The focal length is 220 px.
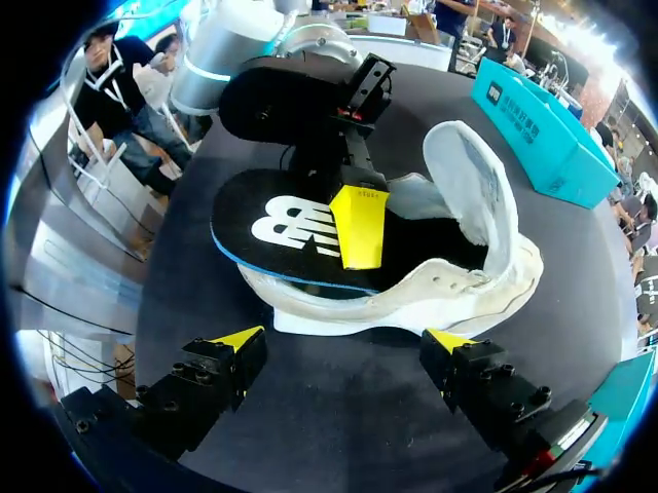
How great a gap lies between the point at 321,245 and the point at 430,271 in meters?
0.056

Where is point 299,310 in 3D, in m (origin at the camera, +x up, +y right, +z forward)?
(-0.034, -0.025, 0.120)

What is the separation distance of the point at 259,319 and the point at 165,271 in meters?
0.164

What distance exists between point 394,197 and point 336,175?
0.052 m

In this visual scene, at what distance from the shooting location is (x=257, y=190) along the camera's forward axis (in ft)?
0.322

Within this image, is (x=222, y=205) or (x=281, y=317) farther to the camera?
(x=281, y=317)

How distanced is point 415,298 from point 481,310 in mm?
82

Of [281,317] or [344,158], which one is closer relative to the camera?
[344,158]

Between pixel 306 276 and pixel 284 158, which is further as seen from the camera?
pixel 284 158

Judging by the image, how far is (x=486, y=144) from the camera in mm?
314

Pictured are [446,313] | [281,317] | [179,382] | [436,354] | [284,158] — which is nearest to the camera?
[179,382]

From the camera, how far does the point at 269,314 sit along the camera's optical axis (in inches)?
7.89

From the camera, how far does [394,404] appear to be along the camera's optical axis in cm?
16.3

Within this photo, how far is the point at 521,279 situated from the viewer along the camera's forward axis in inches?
5.65

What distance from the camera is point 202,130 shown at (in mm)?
1513

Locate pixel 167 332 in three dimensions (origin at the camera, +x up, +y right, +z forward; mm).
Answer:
(-98, -217, 186)

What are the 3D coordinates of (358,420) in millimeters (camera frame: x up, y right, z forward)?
(-157, 14, 157)

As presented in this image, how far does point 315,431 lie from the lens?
0.499 feet

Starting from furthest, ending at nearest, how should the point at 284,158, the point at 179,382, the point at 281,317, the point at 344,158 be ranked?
the point at 284,158 > the point at 281,317 > the point at 344,158 > the point at 179,382

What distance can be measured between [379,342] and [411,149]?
0.275 metres

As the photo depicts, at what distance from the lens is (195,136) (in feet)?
4.811

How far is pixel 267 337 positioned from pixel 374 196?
0.550 ft

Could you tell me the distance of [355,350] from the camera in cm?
18.6
